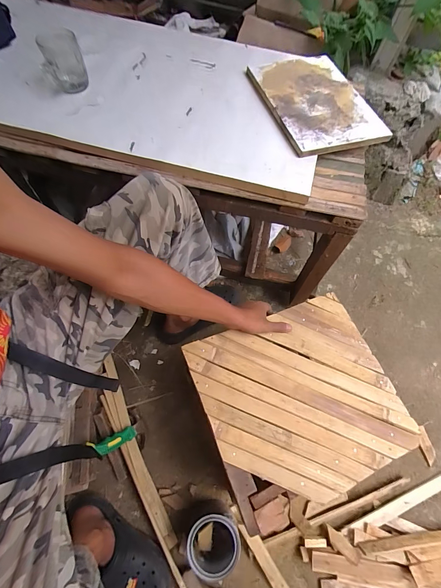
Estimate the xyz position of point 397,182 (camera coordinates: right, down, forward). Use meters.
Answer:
(0.708, -0.445, 1.169)

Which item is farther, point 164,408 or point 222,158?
point 164,408

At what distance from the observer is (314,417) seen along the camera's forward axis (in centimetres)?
56.5

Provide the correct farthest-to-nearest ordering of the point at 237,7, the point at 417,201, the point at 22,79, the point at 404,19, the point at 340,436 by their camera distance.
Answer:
the point at 417,201 > the point at 237,7 > the point at 404,19 > the point at 22,79 > the point at 340,436

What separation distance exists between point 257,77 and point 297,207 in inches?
13.97

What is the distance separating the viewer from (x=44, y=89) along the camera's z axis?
2.062 ft

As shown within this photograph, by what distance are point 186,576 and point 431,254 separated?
51.59 inches

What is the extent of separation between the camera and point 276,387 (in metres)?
0.579

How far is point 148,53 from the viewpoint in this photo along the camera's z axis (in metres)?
0.704

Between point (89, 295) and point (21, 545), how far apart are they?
0.330 meters

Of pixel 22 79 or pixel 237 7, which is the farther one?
pixel 237 7

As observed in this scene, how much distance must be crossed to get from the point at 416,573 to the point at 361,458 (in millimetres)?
382

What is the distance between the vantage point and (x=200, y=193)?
0.591 meters

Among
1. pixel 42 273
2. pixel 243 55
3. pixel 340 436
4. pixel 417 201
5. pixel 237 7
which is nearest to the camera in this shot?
pixel 42 273

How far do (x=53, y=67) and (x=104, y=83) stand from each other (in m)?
0.106

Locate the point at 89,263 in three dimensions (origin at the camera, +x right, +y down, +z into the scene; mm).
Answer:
(-158, -37, 351)

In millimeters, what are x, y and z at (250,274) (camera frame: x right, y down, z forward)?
(93, -60, 911)

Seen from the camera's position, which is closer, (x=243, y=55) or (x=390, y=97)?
(x=243, y=55)

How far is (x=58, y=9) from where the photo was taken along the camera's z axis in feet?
2.470

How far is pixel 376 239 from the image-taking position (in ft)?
3.831

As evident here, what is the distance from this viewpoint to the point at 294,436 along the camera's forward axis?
54.5 cm

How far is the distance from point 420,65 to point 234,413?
4.698ft

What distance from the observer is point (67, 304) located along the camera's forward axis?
0.472 m
